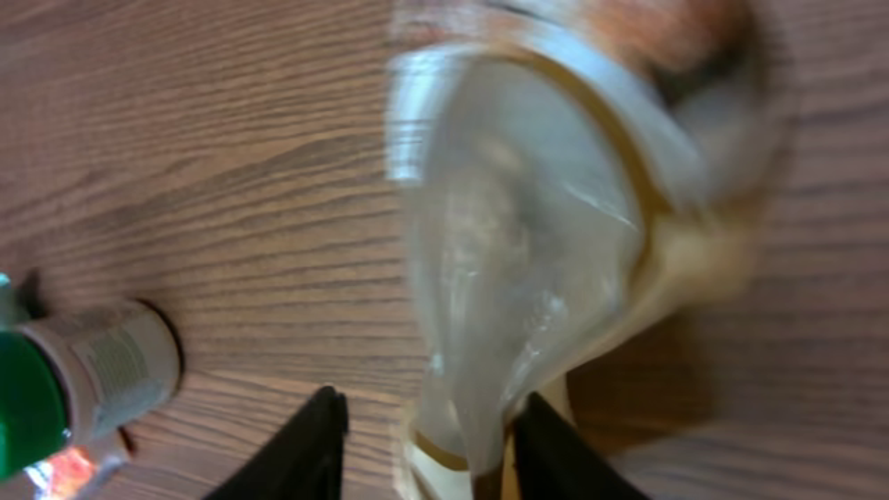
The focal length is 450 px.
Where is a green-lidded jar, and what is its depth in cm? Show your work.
Location: (32, 400)
Edge pixels: (33, 345), (33, 463)
Apparent size = 463 - 345 = 118 px
Actual size ≈ 5.3 cm
Depth = focal length · actual size / apparent size = 450 · 5.3 / 118 = 20.2 cm
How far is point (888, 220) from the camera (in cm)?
13.8
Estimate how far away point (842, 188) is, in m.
0.141
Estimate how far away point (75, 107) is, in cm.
26.5
